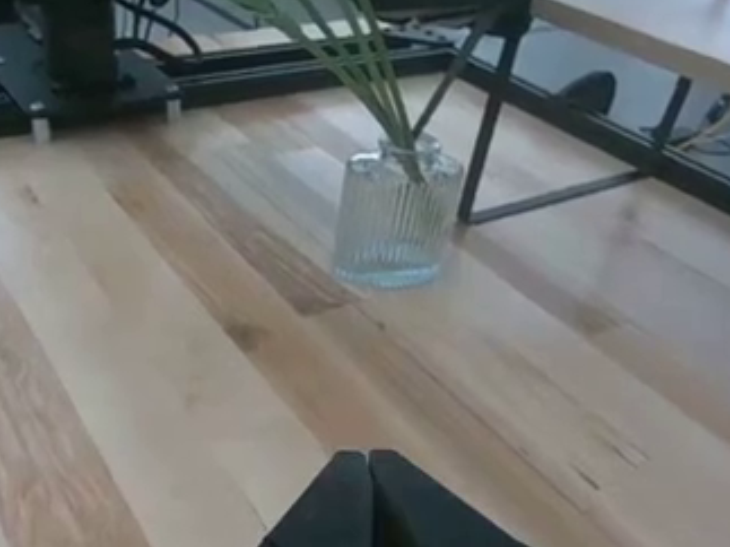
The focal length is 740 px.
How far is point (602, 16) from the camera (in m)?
0.377
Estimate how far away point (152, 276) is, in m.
0.417
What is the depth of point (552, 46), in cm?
68.9
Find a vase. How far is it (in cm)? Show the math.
Location: (401, 181)
Edge pixels: (387, 287), (407, 151)
Apparent span = sqrt((407 - 387)^2 + (287 - 151)^2) = 137 px
Real span ≈ 7.9 cm
Depth = focal length * real span / apparent span = 740 * 7.9 / 137 = 42.7 cm
